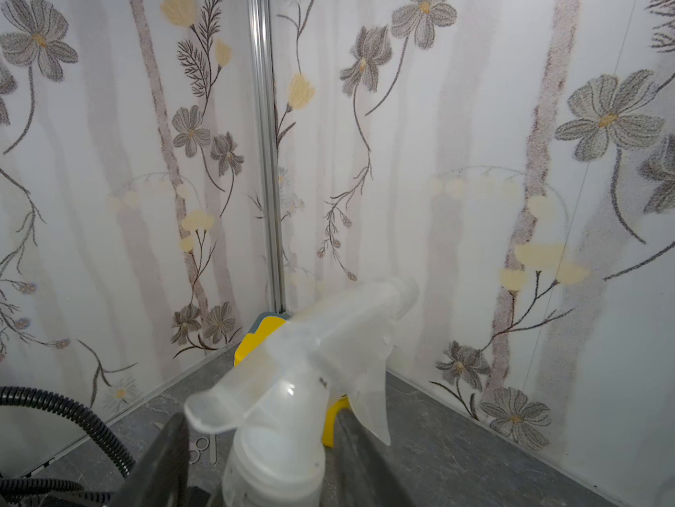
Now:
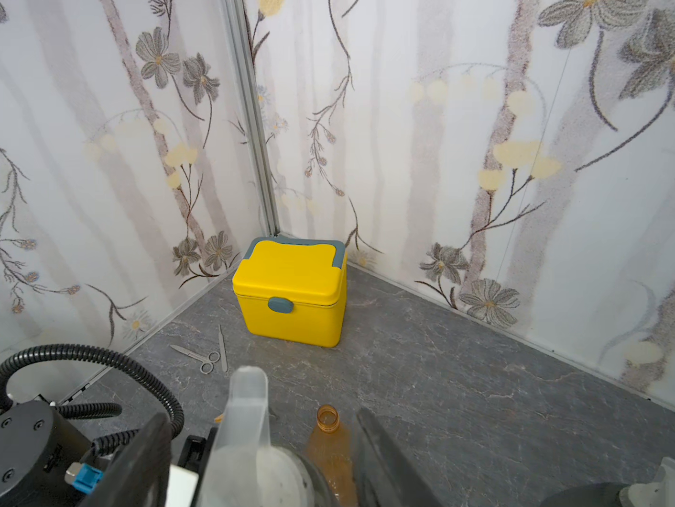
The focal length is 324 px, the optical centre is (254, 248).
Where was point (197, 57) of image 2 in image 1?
[226, 135]
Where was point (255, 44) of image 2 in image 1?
[281, 131]
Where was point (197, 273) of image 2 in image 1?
[194, 343]
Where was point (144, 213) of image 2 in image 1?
[152, 273]
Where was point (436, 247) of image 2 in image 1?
[454, 346]
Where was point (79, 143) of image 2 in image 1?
[102, 196]
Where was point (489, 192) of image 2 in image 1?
[512, 293]
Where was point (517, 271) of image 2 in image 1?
[546, 382]
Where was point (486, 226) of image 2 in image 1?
[509, 328]
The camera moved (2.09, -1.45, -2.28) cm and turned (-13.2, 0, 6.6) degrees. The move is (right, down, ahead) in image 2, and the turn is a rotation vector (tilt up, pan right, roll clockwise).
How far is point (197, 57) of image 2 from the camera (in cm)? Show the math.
In image 1: (226, 135)
Lens distortion: small, but non-square pixels can throw off triangulation
Depth ≈ 71.8 cm
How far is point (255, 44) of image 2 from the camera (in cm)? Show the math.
In image 1: (281, 131)
Lens distortion: small, but non-square pixels can throw off triangulation
Depth ≈ 75.2 cm
